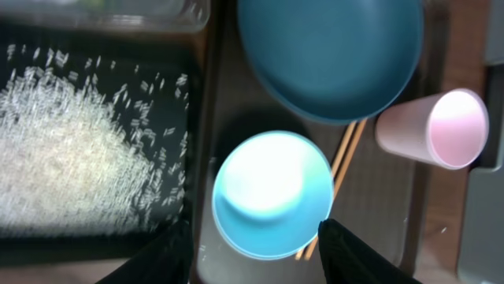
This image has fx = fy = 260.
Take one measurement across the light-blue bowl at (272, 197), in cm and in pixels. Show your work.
True size ≈ 12.2 cm
Edge pixels: (237, 251), (307, 139)
Size in pixels = √((307 − 237)² + (251 − 139)²) = 132 px
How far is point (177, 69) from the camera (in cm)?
25.5
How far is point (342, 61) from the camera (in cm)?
30.0
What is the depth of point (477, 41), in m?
0.36
